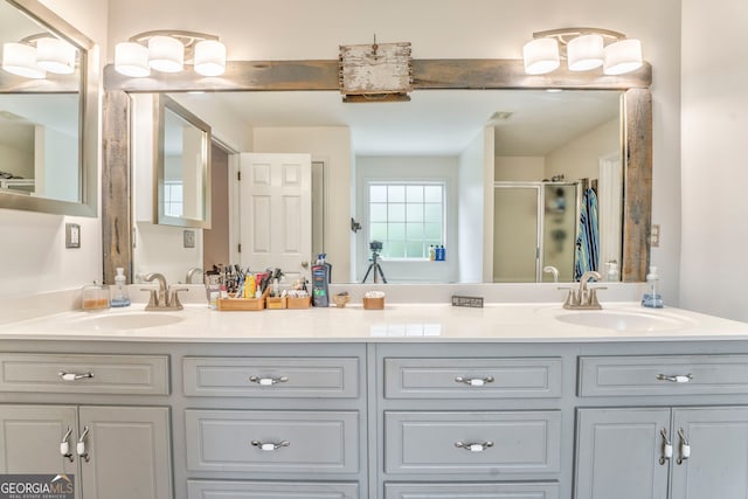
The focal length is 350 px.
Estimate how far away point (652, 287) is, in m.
1.592
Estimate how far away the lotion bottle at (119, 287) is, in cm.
161.8
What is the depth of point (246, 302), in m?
1.567
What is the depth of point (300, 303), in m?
1.604
